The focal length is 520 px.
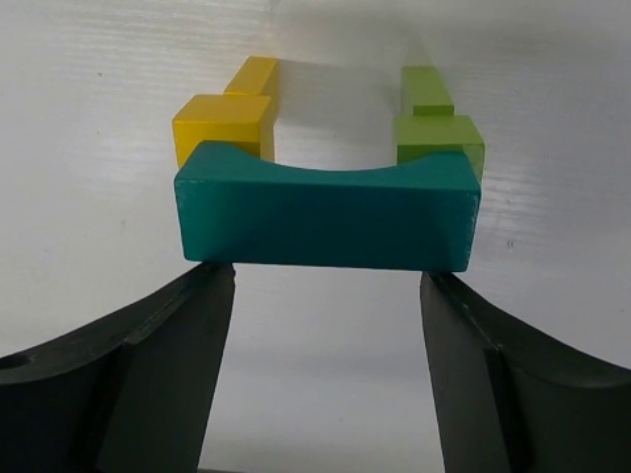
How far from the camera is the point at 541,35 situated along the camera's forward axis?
0.633ft

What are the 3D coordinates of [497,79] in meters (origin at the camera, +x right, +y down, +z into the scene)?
(0.074, -0.063, 0.203)

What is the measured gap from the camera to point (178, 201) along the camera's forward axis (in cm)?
13.1

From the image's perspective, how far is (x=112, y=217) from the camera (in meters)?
0.253

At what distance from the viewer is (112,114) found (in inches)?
8.87

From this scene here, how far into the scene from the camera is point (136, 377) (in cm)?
8.6

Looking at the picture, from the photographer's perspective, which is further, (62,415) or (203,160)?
(203,160)

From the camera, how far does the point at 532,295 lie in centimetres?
25.8

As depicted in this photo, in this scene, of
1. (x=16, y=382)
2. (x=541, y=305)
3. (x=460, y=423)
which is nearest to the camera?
(x=16, y=382)

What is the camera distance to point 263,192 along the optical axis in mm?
126

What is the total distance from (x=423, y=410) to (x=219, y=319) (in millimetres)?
207

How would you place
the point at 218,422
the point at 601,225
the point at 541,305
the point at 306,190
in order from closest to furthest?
the point at 306,190
the point at 601,225
the point at 541,305
the point at 218,422

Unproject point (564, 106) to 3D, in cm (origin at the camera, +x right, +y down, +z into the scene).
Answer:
(10.3, -5.4, 20.6)

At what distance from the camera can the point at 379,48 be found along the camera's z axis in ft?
0.660

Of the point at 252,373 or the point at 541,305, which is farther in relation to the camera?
the point at 252,373

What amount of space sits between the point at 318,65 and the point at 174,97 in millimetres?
63

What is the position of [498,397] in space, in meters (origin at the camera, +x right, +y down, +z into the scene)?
(0.026, 0.023, 0.073)

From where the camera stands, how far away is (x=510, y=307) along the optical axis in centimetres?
26.3

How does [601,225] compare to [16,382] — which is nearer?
[16,382]

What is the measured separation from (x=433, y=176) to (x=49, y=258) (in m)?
0.218

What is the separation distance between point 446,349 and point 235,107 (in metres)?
0.094

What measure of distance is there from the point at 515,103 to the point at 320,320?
145mm

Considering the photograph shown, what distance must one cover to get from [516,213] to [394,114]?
75mm
